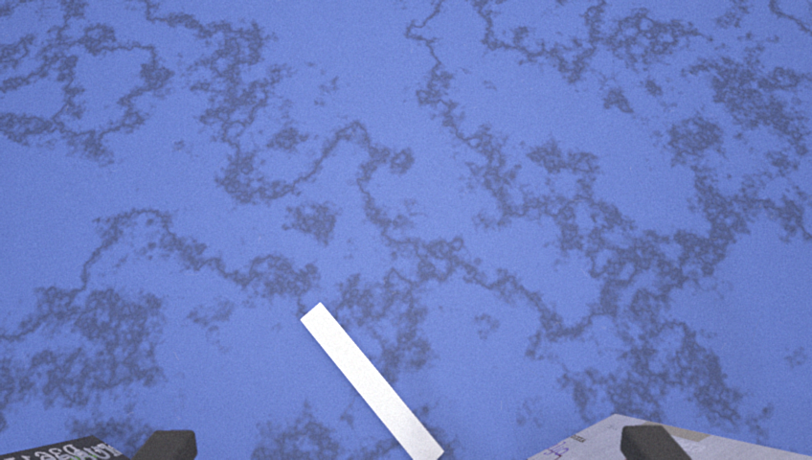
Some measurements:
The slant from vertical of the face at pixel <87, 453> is 0 degrees.
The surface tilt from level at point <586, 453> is 90 degrees.
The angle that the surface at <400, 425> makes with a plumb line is 90 degrees.
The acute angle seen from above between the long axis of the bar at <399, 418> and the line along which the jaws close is 49 degrees.
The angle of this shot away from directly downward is 18 degrees.
